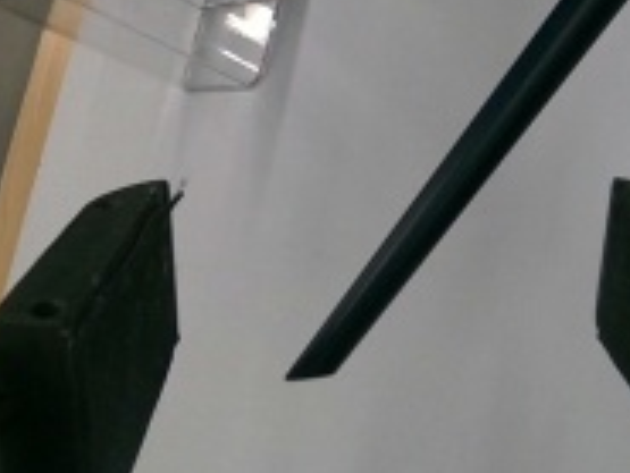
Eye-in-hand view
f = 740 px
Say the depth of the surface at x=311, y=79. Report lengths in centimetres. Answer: 29.8 centimetres
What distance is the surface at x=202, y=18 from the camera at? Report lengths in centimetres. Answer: 29.1 centimetres
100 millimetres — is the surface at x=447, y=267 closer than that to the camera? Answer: No
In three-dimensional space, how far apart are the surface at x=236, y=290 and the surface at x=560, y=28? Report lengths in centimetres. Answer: 21.7 centimetres
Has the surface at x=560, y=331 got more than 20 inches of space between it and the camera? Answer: No
